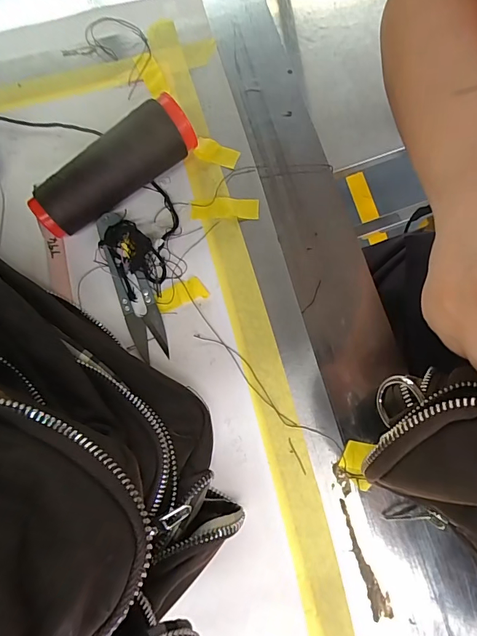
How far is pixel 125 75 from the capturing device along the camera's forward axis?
0.987 ft

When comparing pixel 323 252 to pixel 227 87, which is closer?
pixel 323 252

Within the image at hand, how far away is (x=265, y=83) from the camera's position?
297 millimetres

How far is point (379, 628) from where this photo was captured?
20.5 centimetres

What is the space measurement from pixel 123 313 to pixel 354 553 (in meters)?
0.196

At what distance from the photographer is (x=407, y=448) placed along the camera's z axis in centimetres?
15.9

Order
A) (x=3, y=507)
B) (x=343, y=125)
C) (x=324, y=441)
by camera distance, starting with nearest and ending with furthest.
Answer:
(x=3, y=507) < (x=324, y=441) < (x=343, y=125)

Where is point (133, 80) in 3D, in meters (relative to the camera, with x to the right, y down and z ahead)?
(-0.080, -0.182, 0.299)

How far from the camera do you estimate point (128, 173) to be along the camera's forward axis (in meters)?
0.250

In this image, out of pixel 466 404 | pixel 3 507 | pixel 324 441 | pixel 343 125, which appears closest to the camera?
pixel 3 507

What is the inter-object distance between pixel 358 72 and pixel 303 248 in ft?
1.672

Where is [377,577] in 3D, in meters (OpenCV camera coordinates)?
(0.075, 0.141, 0.212)

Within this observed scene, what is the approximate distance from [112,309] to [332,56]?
0.600m

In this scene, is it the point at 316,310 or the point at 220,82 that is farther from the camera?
the point at 220,82

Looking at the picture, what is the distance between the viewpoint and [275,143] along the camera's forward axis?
285 mm

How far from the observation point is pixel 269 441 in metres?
0.232

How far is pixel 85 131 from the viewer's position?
11.12 inches

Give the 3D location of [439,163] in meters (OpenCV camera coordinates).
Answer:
(0.102, -0.078, 0.197)

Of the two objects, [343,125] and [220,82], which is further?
[343,125]

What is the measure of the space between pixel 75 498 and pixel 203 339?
0.134 metres

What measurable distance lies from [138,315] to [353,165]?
0.463 meters

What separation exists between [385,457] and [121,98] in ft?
1.000

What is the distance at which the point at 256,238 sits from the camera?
266mm
